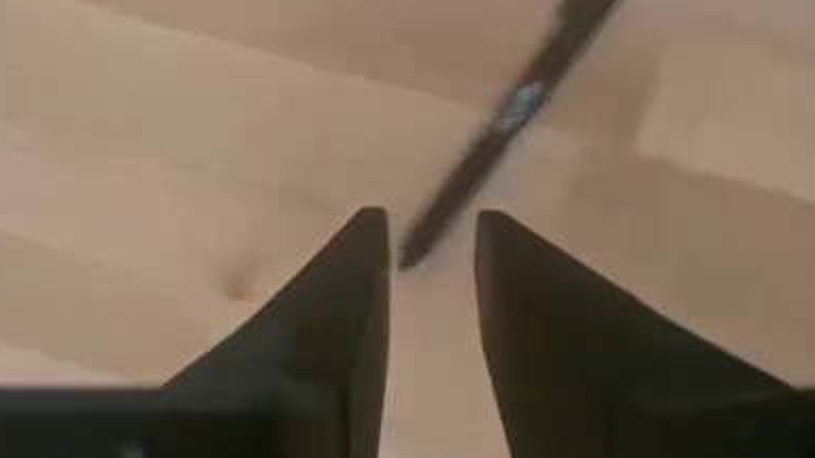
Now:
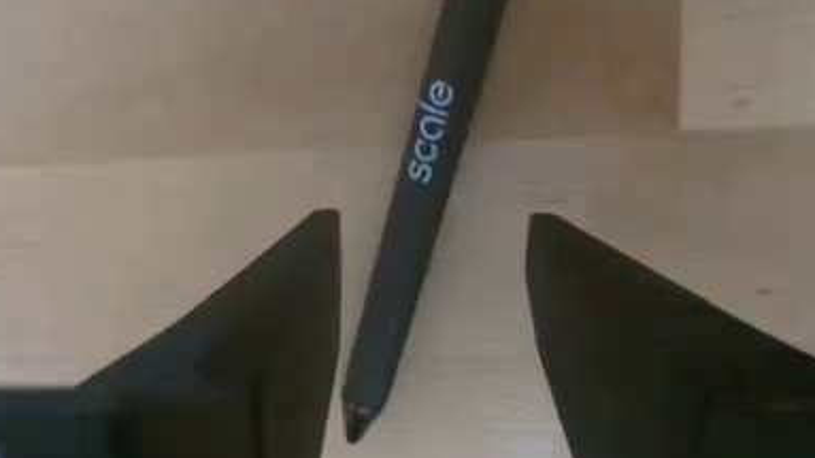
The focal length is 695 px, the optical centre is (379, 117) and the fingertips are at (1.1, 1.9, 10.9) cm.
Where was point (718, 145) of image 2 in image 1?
[645, 164]
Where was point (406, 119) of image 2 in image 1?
[502, 98]
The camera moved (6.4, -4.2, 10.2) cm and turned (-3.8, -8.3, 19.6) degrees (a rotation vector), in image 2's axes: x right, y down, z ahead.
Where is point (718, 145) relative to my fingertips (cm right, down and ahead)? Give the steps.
In image 1: (645, 164)
Lens distortion: small
Without the rotation = (645, 164) rotated by (3.8, 8.3, -19.6) degrees = (759, 4)
Disparity in y = 4 - 145 = -141 px
Pixels from centre = 4 - 117 = -113 px
Depth = (focal length * move down - pixels from centre * move ahead) / disparity = (695 * (-4.2) - (-113) * 10.2) / (-141) = (-2919 - (-1152.6)) / (-141) = -1766.4 / (-141) = 12.5 cm
Right of the camera = (x - centre x) * depth / focal length = (718 - 379) * 12.5 / 695 = 6.1 cm
Down from the camera = (y - centre y) * depth / focal length = (145 - 117) * 12.5 / 695 = 0.5 cm
From the fingertips = (right, down, depth) - fingertips = (6.1, 0.5, 12.5) - (1.1, 1.9, 10.9) = (5.0, -1.4, 1.6) cm
Would the fingertips close on that exact spot? no
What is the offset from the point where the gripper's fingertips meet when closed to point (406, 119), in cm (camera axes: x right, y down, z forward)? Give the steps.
In image 1: (502, 98)
Lens distortion: small
Without the rotation = (502, 98) rotated by (3.8, 8.3, -19.6) degrees = (586, -8)
Disparity in x = 586 - 406 = 180 px
Pixels from centre = 586 - 379 = 207 px
Depth = (focal length * move right - pixels from centre * move ahead) / disparity = (695 * 6.4 - 207 * 10.2) / 180 = (4448 - 2111.4) / 180 = 2336.6 / 180 = 13.0 cm
Right of the camera = (x - centre x) * depth / focal length = (406 - 379) * 13.0 / 695 = 0.5 cm
Down from the camera = (y - centre y) * depth / focal length = (119 - 117) * 13.0 / 695 = 0.0 cm
From the fingertips = (right, down, depth) - fingertips = (0.5, 0.0, 13.0) - (1.1, 1.9, 10.9) = (-0.6, -1.9, 2.1) cm
Would the fingertips close on that exact spot? no
